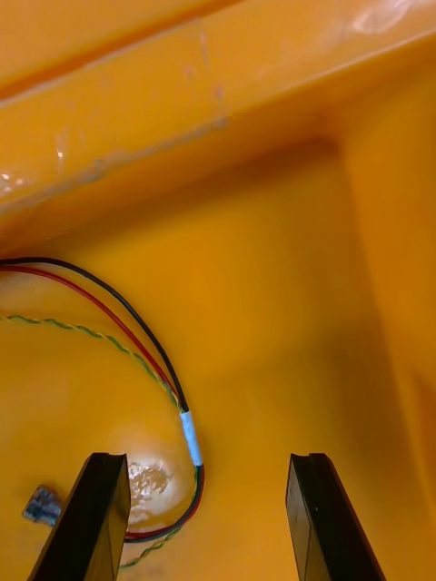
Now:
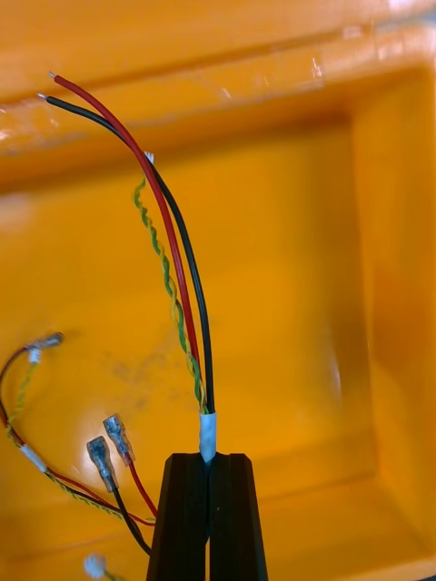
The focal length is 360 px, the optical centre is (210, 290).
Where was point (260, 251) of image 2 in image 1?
[221, 370]
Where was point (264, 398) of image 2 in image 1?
[268, 568]
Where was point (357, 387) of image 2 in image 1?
[414, 542]
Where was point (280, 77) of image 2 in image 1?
[111, 119]
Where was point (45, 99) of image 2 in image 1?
out of view
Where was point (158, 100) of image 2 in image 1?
out of view
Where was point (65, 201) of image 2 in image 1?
out of view
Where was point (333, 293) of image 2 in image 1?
[353, 416]
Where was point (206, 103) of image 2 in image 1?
out of view
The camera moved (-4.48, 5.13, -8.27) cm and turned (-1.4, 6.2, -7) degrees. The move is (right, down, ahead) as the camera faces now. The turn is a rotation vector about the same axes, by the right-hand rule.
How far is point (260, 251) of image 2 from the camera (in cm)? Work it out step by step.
In image 1: (221, 370)
Lens distortion: small
With the camera's turn undone = (221, 370) rotated by (1.4, -6.2, 7) degrees = (173, 359)
Disparity in y = 359 − 251 = 108 px
Pixels from centre = 359 − 290 = 69 px
Depth = (focal length × move down − pixels from centre × move ahead) / disparity = (360 × 5.13 − 69 × (-8.27)) / 108 = (1846.8 − (-570.63)) / 108 = 2417.43 / 108 = 22.4 cm
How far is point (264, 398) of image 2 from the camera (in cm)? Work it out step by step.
In image 1: (268, 568)
Lens distortion: too large to triangulate
Depth ≈ 25.2 cm
